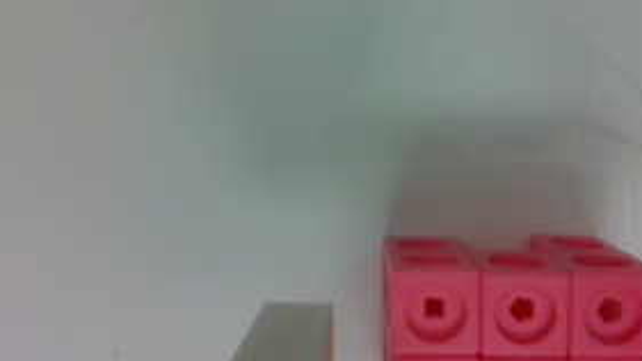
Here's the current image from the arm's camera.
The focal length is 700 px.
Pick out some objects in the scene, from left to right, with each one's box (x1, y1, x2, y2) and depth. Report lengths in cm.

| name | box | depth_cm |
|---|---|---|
| pink linking cube block | [384, 238, 480, 356] | 15.8 |
| pink linking cube block | [473, 251, 569, 356] | 15.8 |
| pink linking cube block | [530, 233, 617, 254] | 18.3 |

